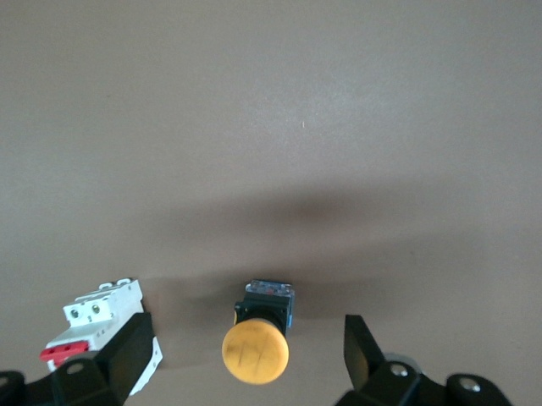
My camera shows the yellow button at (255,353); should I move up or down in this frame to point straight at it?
down
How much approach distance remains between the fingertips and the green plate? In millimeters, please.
No green plate in view.
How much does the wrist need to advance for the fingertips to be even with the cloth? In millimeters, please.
No cloth visible.
